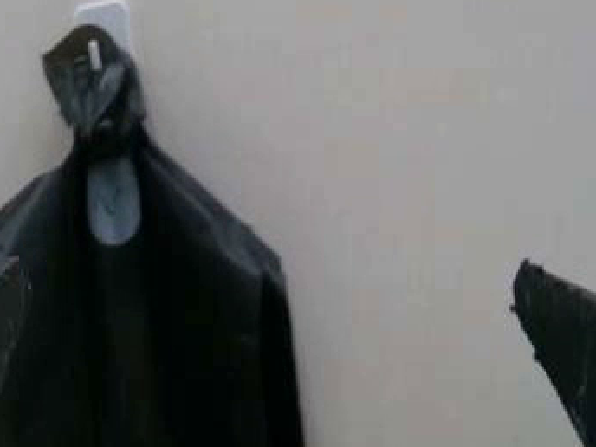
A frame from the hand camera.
The nearer to the camera, of point [505, 272] and point [45, 184], is point [45, 184].
Seen from the camera, point [565, 129] lies at a depth of 20.0 inches.
Measured from the camera, point [61, 111] is 18.0 inches away.
Point [248, 16] has a depth from the camera of 19.4 inches.
The camera is separated from point [182, 47] by 19.5 inches.
